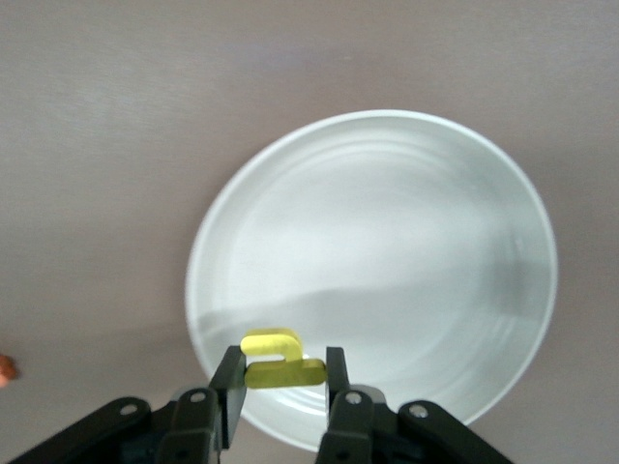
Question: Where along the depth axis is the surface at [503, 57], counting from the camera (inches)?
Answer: About 7.8 inches

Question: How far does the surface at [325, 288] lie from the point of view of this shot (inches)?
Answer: About 8.6 inches

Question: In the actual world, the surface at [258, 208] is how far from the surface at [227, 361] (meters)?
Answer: About 0.083 meters

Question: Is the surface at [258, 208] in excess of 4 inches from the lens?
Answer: Yep

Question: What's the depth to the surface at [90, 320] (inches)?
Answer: About 8.6 inches

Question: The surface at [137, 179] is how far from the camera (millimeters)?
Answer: About 202 millimeters

